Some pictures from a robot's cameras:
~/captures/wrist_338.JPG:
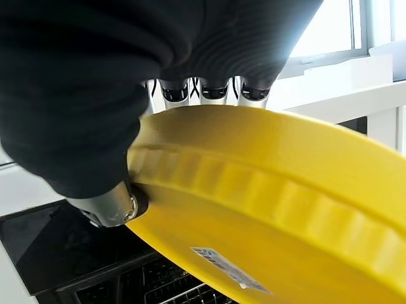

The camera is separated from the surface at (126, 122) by 6.5 centimeters.
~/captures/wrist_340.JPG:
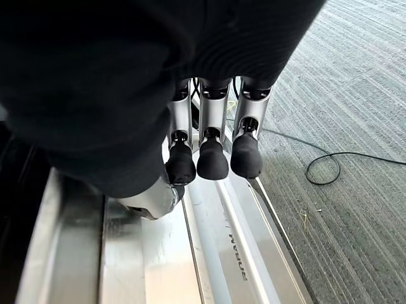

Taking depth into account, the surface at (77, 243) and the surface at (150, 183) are 6.4 centimeters apart.
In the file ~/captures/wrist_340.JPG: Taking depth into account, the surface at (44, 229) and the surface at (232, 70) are 12.0 centimeters apart.
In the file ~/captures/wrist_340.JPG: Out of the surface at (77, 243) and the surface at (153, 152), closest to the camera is the surface at (153, 152).
